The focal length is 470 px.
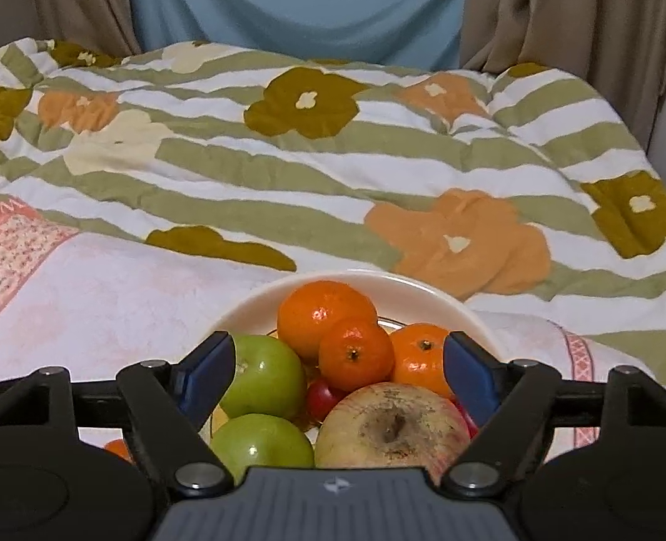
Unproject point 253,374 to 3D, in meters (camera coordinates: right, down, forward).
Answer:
(-0.042, 0.055, 0.239)

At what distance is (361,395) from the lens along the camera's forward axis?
21.5 centimetres

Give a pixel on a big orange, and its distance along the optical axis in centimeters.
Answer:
(326, 311), 27.2 centimeters

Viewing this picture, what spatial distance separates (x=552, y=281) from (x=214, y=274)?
464 millimetres

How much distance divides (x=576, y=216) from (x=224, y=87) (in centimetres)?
81.8

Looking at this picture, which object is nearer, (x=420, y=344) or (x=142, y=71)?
(x=420, y=344)

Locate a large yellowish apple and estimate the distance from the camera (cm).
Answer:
[391,430], 19.7 cm

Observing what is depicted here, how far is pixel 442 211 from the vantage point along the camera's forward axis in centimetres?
71.7

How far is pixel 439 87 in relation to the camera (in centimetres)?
103.4

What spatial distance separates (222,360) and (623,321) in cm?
57.1

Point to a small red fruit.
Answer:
(322, 399)

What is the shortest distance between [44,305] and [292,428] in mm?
255

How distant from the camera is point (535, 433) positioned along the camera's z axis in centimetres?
7.0

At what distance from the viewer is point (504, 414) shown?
7.6 cm

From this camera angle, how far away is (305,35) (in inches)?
53.86

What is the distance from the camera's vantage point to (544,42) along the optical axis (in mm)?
970

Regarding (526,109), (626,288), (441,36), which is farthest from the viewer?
(441,36)

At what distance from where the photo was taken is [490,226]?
674 millimetres

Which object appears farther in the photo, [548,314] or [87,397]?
[548,314]

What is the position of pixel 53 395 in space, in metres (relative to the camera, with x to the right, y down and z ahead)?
(-0.053, 0.025, 0.075)
